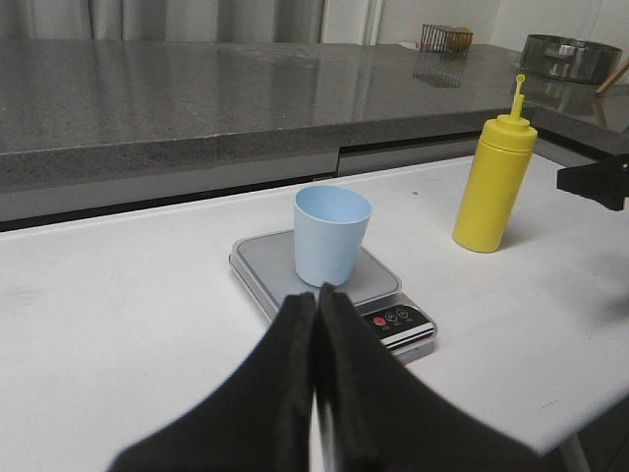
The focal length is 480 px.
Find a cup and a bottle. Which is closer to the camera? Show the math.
Cup: at (332, 213), depth ≈ 49.0 cm
Bottle: at (507, 140), depth ≈ 55.6 cm
Compare the depths: 49.0 < 55.6
Answer: cup
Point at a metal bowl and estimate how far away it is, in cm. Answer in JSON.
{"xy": [560, 58], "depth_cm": 126.1}
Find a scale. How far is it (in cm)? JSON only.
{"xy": [260, 260], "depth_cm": 50.2}
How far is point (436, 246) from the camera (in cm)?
63.6
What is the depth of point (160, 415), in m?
0.370
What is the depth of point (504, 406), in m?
0.415
